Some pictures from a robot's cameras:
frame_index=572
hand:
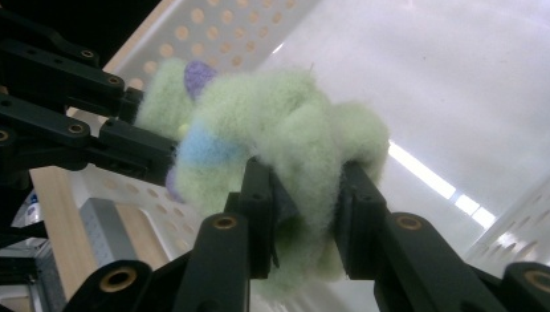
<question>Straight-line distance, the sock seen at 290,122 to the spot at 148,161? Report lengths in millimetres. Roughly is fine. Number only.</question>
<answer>57</answer>
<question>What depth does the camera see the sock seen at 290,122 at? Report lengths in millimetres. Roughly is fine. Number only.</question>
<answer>82</answer>
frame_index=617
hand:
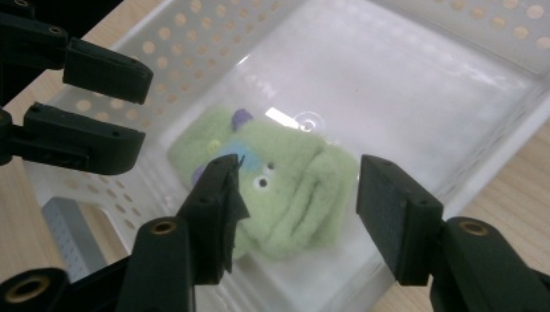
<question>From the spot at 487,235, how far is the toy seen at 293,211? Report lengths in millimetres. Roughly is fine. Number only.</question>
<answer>105</answer>
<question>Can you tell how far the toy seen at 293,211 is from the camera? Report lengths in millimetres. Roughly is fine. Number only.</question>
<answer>159</answer>
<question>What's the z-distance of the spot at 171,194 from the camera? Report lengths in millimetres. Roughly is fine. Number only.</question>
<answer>232</answer>
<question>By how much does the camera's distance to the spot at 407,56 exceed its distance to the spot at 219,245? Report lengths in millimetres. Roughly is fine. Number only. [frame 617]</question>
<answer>150</answer>
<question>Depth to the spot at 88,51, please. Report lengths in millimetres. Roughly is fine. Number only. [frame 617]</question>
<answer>145</answer>
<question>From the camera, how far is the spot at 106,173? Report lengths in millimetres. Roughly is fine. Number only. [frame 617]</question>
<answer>113</answer>
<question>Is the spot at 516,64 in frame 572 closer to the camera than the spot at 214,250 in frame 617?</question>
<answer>no</answer>
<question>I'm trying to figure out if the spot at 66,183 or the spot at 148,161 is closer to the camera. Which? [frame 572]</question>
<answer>spot at 148,161</answer>
